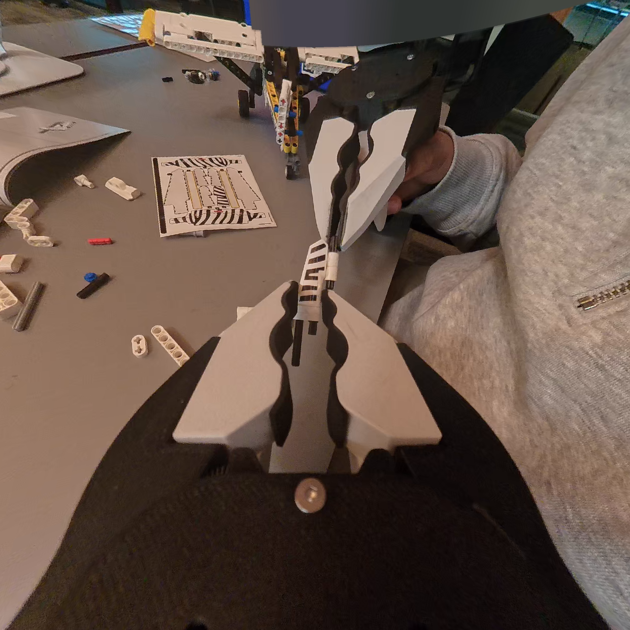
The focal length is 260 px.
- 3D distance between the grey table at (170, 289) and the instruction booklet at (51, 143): 20.4cm
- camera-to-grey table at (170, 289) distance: 20.6cm
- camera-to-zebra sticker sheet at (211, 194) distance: 27.6cm
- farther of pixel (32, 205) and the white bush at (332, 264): Pixel (32, 205)
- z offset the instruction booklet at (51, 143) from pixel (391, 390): 17.5cm
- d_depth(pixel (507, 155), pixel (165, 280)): 5.2cm
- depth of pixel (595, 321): 12.9cm
